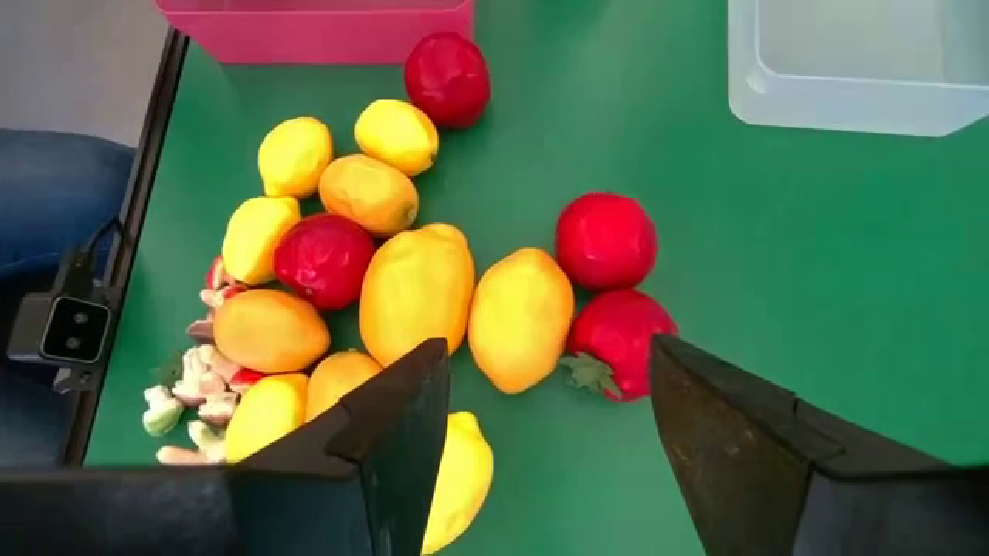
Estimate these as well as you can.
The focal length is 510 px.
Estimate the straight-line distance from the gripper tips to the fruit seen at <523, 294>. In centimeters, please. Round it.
21

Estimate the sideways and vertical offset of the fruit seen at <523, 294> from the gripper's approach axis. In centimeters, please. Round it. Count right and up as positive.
(1, -6)

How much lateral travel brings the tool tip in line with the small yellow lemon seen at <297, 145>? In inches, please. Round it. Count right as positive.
-6

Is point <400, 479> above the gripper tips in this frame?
no

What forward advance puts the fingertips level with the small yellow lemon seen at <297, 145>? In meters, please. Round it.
0.30

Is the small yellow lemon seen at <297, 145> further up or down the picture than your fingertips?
up

